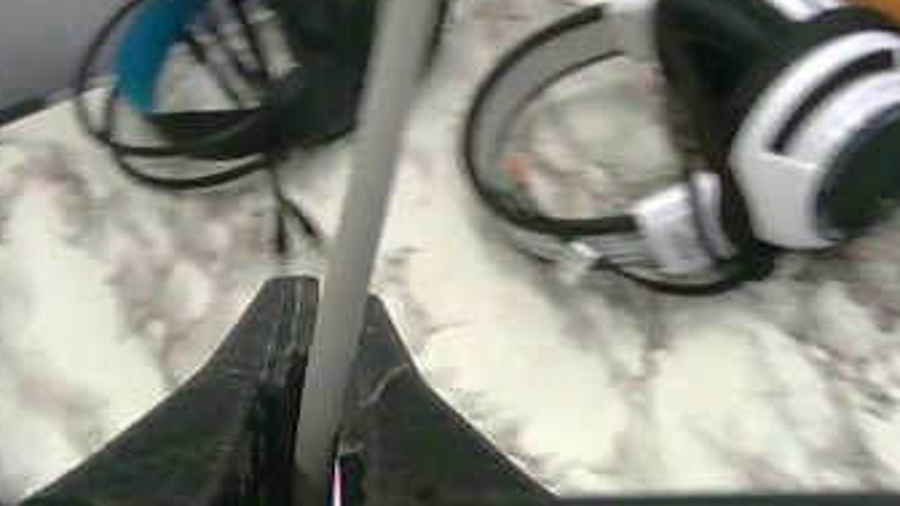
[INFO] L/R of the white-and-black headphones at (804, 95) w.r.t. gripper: Right
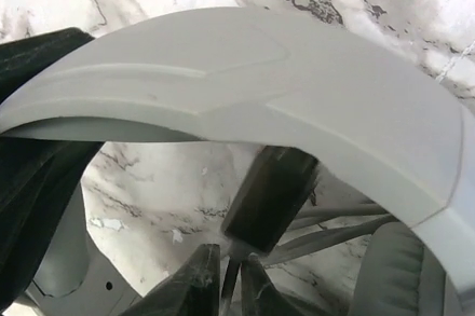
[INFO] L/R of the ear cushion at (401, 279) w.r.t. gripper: Right
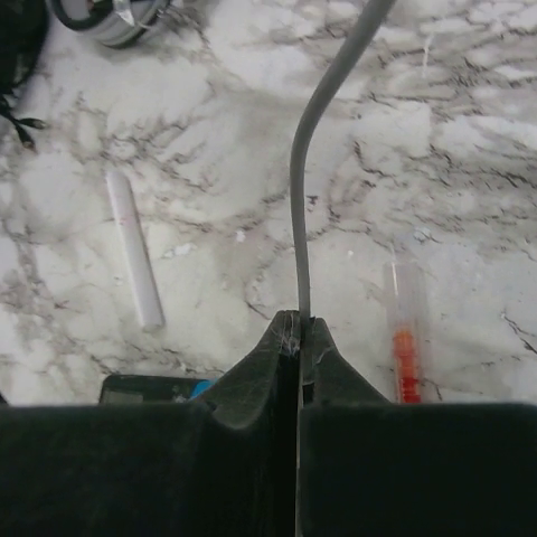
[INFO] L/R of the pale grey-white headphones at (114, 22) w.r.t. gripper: Left
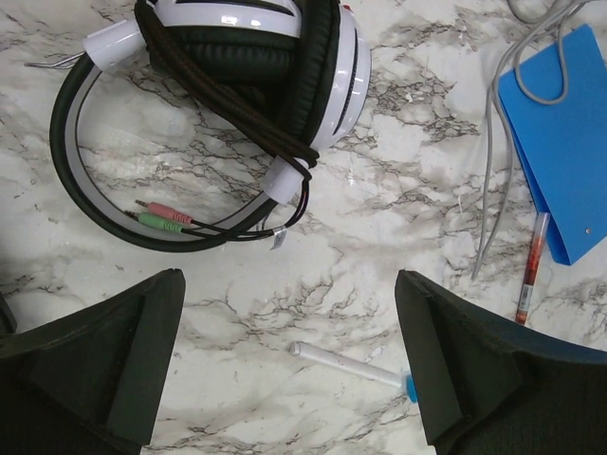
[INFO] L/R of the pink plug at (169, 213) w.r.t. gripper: Left
